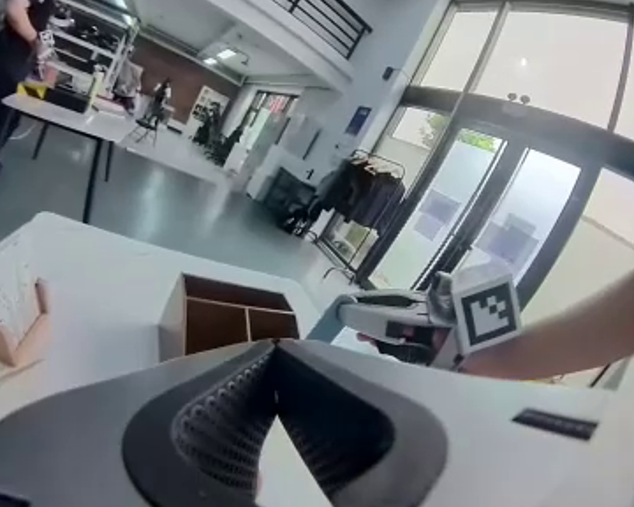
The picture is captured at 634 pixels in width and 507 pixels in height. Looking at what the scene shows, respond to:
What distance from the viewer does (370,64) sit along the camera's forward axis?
3.544 meters

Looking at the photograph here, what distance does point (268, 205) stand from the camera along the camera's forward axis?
416.7 cm

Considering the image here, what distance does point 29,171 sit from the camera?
128.9 centimetres

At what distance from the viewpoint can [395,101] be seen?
3369 millimetres

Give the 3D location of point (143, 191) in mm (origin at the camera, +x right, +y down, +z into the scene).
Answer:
(-1776, -609, 2322)

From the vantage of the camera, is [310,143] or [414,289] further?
[310,143]

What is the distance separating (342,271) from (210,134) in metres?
4.362

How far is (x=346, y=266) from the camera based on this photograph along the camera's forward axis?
3.650m

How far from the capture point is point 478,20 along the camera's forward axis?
2673 mm

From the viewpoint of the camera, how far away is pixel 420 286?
294.3 centimetres

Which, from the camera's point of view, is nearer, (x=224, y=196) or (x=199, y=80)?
(x=224, y=196)

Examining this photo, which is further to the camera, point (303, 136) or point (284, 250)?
point (303, 136)

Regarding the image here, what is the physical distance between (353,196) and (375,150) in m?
1.004

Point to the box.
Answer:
[228, 314]

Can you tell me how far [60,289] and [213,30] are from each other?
5686 millimetres

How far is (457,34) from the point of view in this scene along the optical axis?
9.545 feet

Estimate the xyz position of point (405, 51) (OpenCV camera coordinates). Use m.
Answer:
(1.367, -2.755, 3.091)

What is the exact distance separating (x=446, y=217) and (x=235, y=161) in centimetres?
428.4
